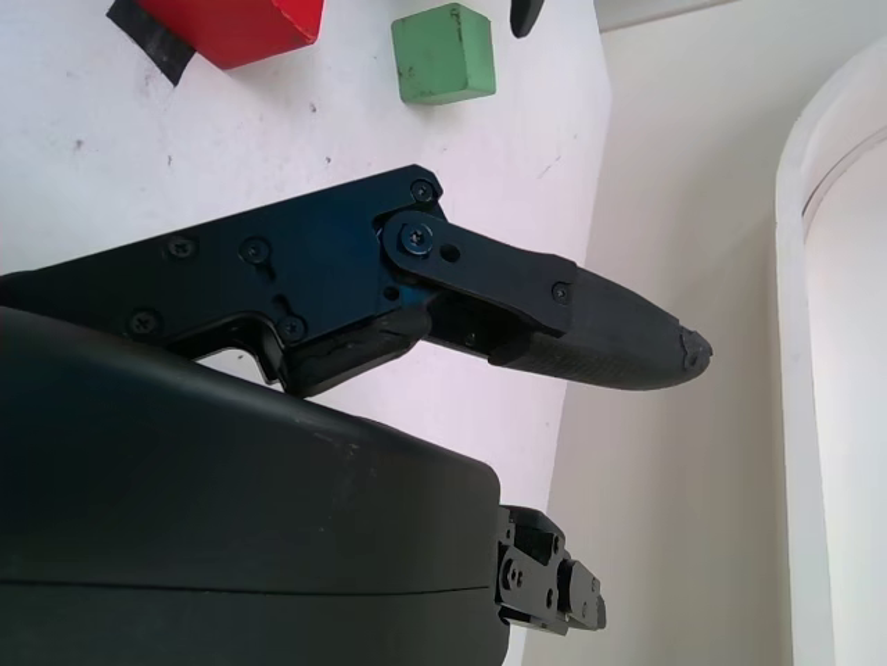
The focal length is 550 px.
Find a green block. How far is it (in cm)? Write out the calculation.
Position in the image: (444, 54)
Edge pixels: (396, 61), (492, 47)
Size in the image = sqrt((492 - 396)**2 + (61 - 47)**2) = 97 px
Physical size ~ 6.4 cm
Distance from the camera = focal length * physical size / size in the image = 550 * 6.4 / 97 = 36.3 cm
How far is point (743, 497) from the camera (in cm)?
77.2
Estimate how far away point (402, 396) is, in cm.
36.6
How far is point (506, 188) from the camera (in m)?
0.519
